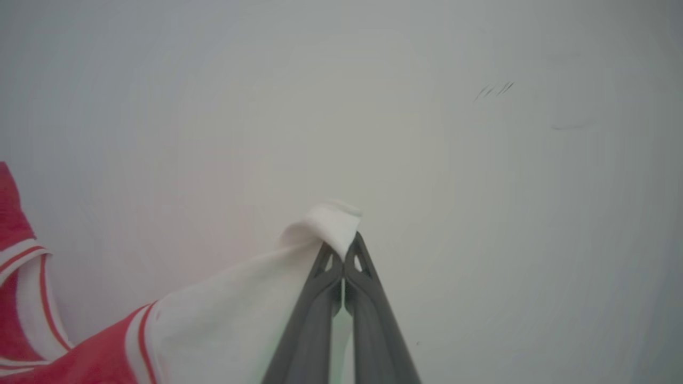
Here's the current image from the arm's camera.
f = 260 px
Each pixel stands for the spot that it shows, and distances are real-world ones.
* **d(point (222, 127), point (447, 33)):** 30.8cm
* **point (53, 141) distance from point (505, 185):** 49.4cm
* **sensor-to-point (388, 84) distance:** 33.5cm
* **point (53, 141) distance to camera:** 26.2cm
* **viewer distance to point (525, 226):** 29.9cm
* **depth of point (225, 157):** 33.0cm
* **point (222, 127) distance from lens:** 33.5cm
